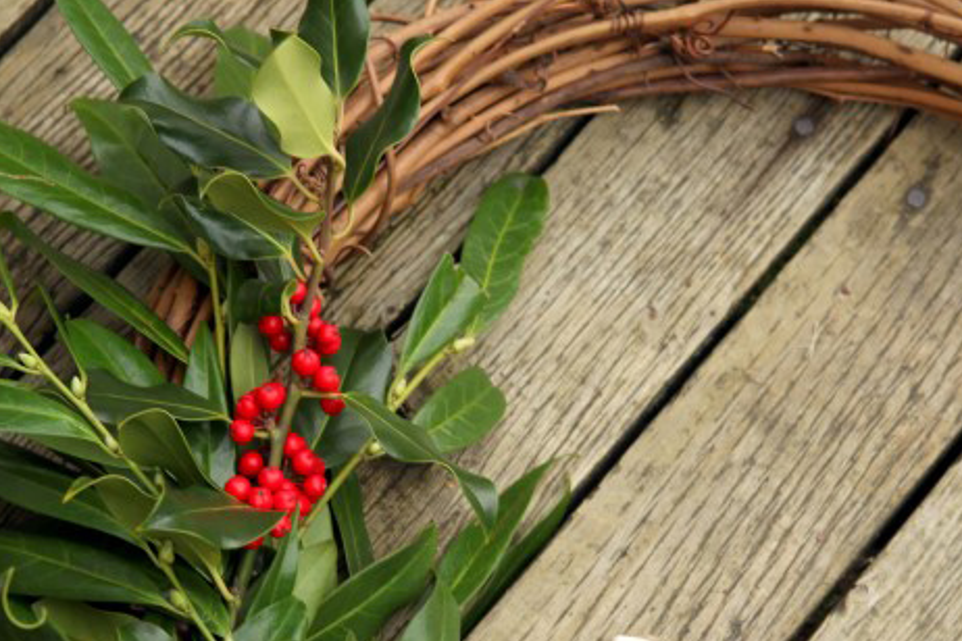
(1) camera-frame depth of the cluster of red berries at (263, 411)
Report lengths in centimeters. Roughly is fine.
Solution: 91 cm
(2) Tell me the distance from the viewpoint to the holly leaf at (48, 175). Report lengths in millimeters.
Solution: 905 mm
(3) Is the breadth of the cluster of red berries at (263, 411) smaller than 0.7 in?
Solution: no
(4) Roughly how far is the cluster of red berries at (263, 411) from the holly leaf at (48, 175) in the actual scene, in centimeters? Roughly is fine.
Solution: 11 cm
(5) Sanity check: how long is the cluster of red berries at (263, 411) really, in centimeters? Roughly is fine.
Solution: 9 cm
